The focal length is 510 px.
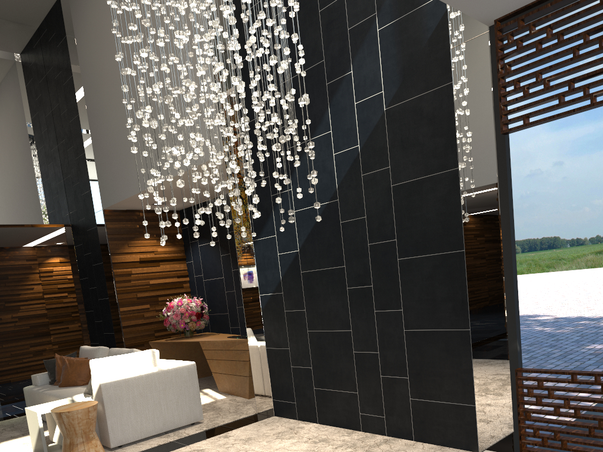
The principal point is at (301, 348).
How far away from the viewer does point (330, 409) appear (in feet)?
15.7

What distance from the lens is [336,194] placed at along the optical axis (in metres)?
4.29

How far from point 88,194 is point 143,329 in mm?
2258

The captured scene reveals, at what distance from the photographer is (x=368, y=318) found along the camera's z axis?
4.26 metres

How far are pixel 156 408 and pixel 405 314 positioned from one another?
267 centimetres

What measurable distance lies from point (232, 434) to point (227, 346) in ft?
6.54

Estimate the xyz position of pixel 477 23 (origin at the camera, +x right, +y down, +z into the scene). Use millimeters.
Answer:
(1113, -2053, 3214)

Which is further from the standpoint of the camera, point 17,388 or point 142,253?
point 17,388

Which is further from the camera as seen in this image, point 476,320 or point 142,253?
point 142,253

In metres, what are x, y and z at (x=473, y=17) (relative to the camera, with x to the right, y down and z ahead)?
(1.01, -1.93, 2.97)

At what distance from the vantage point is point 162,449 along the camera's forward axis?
470 cm

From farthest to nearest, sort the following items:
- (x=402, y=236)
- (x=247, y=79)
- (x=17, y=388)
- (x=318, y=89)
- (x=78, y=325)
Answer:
(x=78, y=325), (x=17, y=388), (x=247, y=79), (x=318, y=89), (x=402, y=236)

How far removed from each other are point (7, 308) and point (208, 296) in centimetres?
513

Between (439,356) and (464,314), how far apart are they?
15.3 inches

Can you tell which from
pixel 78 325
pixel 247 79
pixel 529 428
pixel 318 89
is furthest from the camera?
pixel 78 325

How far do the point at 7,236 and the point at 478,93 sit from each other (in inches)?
344

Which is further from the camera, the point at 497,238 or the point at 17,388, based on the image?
the point at 17,388

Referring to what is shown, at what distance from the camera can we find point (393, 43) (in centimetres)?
367

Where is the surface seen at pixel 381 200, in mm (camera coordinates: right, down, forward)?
(624, -1149, 3970)

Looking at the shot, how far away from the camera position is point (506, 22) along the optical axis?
9.94 feet

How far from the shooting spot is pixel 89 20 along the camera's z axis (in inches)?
272

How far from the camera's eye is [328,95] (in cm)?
417

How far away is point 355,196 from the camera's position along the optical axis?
13.6 ft
